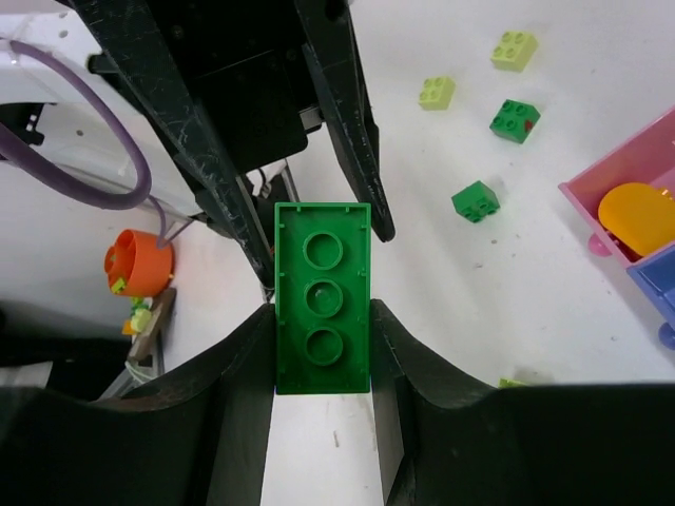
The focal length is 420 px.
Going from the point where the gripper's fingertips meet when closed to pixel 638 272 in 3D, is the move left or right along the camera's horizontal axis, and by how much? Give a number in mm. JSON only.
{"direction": "right", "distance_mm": 181}

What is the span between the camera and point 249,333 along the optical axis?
0.360 ft

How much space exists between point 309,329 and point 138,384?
87.8 cm

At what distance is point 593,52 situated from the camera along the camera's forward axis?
0.374 m

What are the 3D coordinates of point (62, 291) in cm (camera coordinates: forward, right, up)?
(102.6, -68.8, -8.8)

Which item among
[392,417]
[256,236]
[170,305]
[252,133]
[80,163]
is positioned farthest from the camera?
[170,305]

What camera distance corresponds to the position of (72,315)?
3.543 ft

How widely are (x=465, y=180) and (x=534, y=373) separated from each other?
0.665 ft

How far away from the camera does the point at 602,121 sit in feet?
1.155

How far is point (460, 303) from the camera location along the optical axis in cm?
40.4

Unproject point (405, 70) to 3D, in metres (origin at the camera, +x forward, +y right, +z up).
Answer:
(0.553, 0.088, 0.248)

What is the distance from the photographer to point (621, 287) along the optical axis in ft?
1.019

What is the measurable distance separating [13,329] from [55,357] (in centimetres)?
14.3

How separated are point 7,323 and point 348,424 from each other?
3.284 feet

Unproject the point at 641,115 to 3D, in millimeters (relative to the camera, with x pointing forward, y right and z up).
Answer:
(332, 243, 113)

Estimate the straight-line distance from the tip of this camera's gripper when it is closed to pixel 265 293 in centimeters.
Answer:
51.4

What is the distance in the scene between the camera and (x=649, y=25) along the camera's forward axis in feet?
1.134

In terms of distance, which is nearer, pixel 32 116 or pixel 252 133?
pixel 252 133

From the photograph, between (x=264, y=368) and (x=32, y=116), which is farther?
(x=32, y=116)

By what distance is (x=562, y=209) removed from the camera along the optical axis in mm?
357

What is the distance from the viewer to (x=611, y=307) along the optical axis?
31.2 centimetres

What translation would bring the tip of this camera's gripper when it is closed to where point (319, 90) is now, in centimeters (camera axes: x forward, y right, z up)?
(1.3, -0.3, 8.4)

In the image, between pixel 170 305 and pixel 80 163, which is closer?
pixel 80 163

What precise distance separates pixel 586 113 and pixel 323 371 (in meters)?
0.357

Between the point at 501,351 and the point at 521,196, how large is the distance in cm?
14.4

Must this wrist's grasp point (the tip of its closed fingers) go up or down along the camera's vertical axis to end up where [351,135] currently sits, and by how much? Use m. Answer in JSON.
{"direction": "up", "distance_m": 0.062}

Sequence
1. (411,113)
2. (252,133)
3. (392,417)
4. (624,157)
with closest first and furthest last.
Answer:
(392,417) → (252,133) → (624,157) → (411,113)
